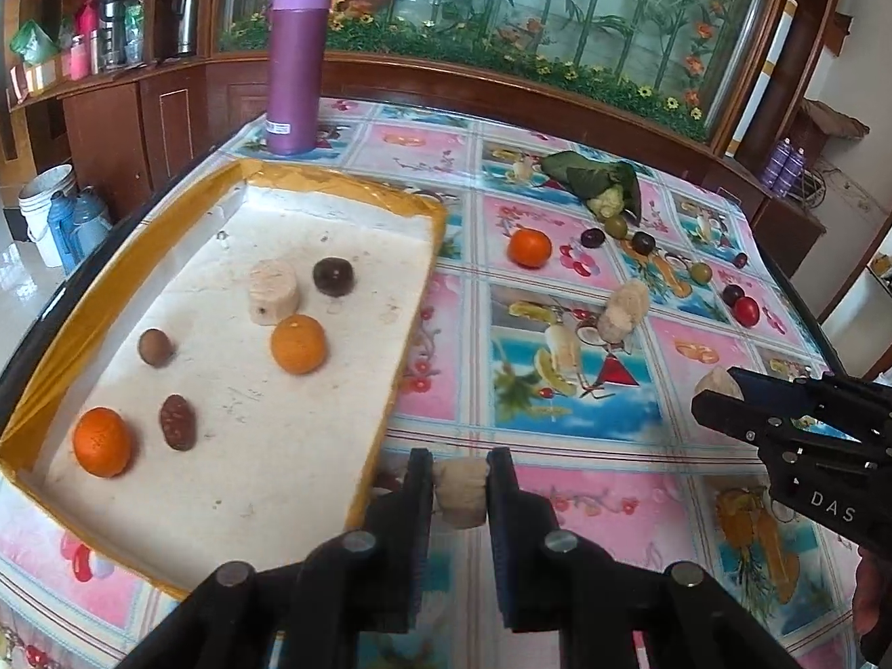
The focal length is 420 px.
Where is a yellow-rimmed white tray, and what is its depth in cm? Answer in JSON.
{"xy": [277, 472], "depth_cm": 18.3}
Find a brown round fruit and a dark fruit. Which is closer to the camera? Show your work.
Brown round fruit: at (156, 349), depth ≈ 19.1 cm
Dark fruit: at (333, 276), depth ≈ 25.7 cm
Depths: 19.1 < 25.7
Answer: brown round fruit
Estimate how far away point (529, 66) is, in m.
1.053
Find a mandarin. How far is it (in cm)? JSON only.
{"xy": [299, 346], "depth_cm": 20.8}
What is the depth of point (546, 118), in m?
1.134
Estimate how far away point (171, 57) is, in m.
0.902
